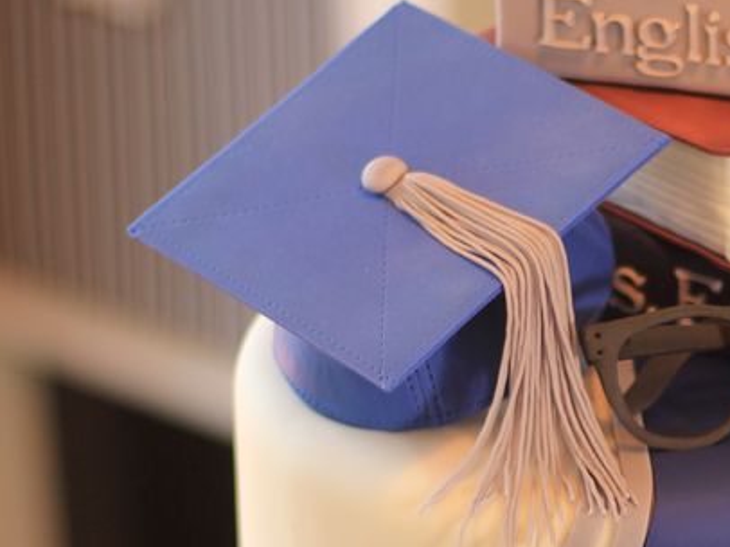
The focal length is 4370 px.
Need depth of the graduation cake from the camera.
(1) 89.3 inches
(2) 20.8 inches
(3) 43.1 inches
(3)
